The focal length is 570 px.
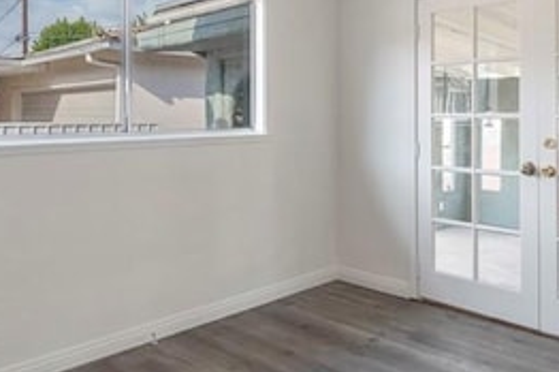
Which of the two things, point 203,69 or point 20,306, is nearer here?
point 20,306

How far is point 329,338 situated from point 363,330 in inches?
9.5

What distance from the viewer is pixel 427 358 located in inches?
123

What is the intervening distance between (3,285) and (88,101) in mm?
1026

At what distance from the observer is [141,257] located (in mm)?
3377

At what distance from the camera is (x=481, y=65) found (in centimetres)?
344

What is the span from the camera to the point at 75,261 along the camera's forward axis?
312 cm

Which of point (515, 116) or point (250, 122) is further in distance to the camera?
point (250, 122)

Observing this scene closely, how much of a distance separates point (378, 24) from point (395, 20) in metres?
0.15

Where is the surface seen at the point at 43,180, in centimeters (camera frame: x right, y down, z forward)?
(-115, -5, 296)

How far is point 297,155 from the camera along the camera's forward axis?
13.5 feet

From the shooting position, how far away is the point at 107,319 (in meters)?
3.28

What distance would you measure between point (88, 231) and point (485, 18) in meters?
2.64

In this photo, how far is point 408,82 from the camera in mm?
3842

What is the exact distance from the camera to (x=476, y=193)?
3.59m

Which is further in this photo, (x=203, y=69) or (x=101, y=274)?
(x=203, y=69)

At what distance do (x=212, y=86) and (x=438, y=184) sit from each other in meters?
1.68

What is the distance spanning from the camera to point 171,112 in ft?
11.9

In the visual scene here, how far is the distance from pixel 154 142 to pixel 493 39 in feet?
7.05

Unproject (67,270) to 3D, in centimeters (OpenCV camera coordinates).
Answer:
(-107, 40, 310)

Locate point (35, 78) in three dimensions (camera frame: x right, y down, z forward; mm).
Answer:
(-1255, -580, 3025)
